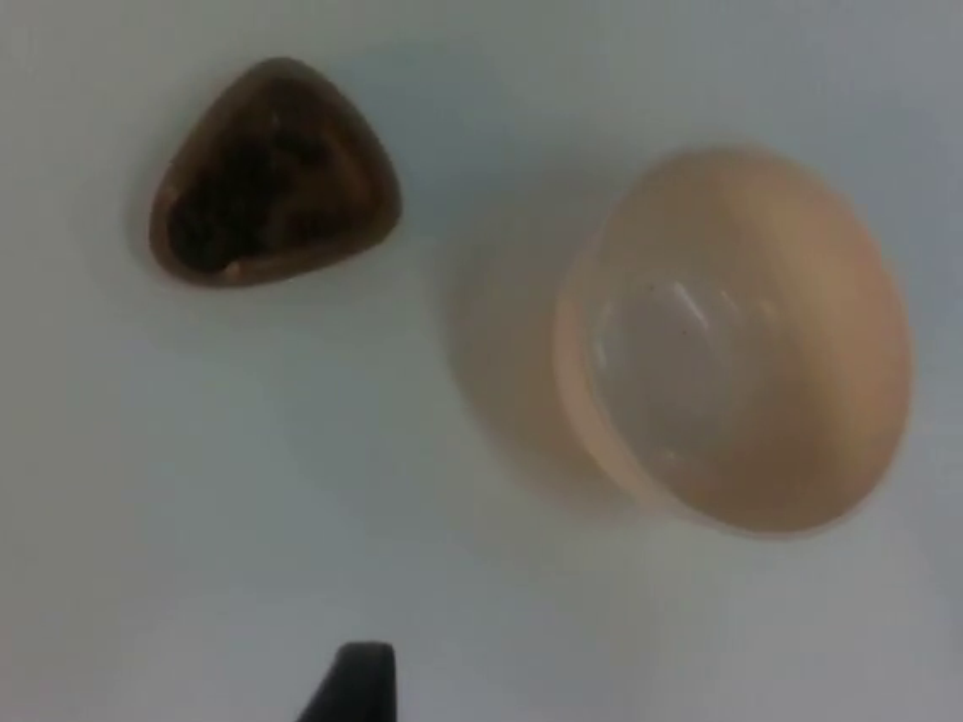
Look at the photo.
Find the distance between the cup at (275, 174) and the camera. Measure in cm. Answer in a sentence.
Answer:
Relative to the camera, the cup at (275, 174) sits at a depth of 37 centimetres.
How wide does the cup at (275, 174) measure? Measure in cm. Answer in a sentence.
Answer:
The width across the cup at (275, 174) works out to 9 centimetres.
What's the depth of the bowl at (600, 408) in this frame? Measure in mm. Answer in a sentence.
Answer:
The bowl at (600, 408) has a depth from the camera of 364 millimetres.
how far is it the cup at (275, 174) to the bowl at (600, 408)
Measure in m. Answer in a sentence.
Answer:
The real-world distance between the cup at (275, 174) and the bowl at (600, 408) is approximately 0.14 metres.
